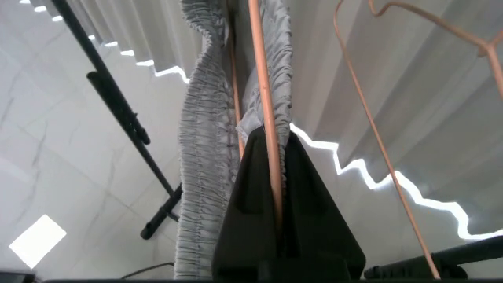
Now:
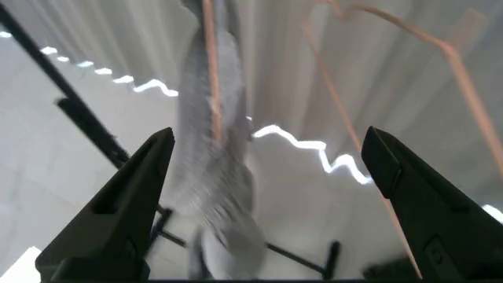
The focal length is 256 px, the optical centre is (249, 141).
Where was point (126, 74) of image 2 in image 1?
[150, 58]
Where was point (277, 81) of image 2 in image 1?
[297, 77]
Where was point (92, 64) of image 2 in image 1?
[116, 45]
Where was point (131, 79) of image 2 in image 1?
[152, 62]
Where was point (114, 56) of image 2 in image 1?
[139, 38]
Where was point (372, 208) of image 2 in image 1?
[380, 215]
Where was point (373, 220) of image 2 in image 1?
[380, 226]
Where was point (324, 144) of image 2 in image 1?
[338, 146]
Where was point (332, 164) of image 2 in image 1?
[344, 166]
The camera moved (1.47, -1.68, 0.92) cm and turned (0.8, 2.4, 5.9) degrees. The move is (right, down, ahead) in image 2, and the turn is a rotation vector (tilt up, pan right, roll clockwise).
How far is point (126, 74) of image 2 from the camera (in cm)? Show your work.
Same point in image 1: (150, 58)
Lens distortion: small
Without the rotation = (150, 58) rotated by (-0.8, -2.4, -5.9) degrees = (130, 72)
Parallax in x = 130 − 126 = 4 px, too small to triangulate
Depth by eye ≈ 153.6 cm
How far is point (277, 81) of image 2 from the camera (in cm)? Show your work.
Same point in image 1: (297, 77)
Lens distortion: small
Without the rotation = (297, 77) rotated by (-0.8, -2.4, -5.9) degrees = (279, 77)
Parallax in y = 77 − 81 = -4 px, too small to triangulate
Depth by eye ≈ 107.7 cm
